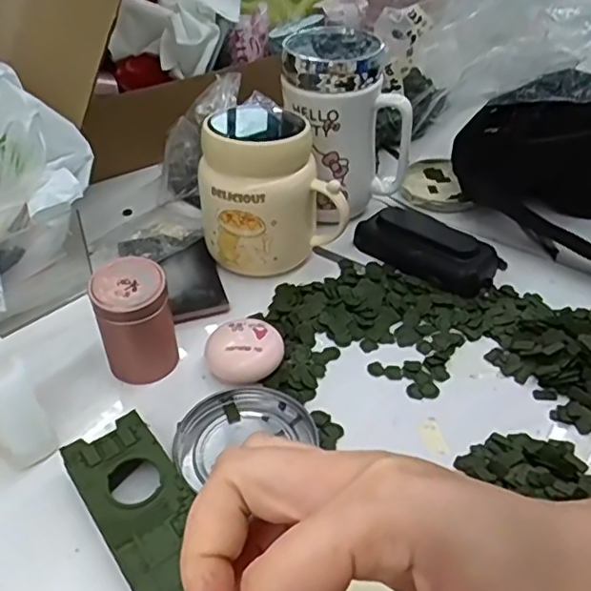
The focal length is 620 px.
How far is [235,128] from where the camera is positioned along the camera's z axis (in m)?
0.42

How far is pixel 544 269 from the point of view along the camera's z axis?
19.04 inches

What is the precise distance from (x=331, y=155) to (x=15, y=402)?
0.28 metres

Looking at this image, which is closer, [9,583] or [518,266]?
[9,583]

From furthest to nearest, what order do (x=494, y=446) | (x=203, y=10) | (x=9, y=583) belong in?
(x=203, y=10), (x=494, y=446), (x=9, y=583)

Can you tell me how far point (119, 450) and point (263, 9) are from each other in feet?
1.48

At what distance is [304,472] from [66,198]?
301mm

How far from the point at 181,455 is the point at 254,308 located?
13.2 centimetres

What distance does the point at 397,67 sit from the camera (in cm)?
58.2

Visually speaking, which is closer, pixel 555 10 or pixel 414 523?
pixel 414 523

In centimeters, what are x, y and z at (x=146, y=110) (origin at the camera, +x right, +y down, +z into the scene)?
(-13.5, -16.7, 56.0)

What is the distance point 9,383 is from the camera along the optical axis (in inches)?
12.61

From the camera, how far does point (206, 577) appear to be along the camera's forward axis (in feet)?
0.56

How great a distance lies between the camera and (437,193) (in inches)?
22.10

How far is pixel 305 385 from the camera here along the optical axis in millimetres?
387

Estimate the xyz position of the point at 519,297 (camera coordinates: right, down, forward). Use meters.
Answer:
(0.162, 0.002, 0.449)

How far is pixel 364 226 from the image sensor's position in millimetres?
497

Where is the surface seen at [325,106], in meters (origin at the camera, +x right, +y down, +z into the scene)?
(0.022, -0.138, 0.452)

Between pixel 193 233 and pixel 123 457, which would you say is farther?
pixel 193 233

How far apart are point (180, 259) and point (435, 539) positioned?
0.36 metres

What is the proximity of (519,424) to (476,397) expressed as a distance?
29mm

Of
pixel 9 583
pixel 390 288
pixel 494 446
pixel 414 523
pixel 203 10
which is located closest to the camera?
pixel 414 523

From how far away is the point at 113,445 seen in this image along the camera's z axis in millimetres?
334
